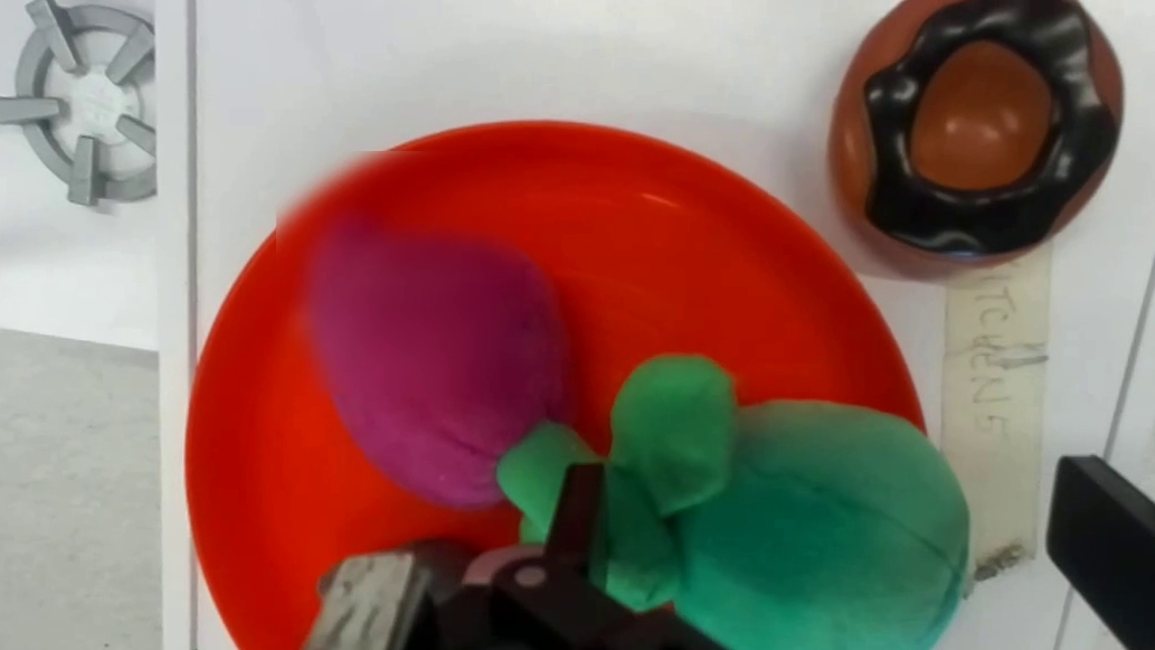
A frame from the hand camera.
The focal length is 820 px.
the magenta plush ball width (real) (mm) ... 59
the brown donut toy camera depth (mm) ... 171
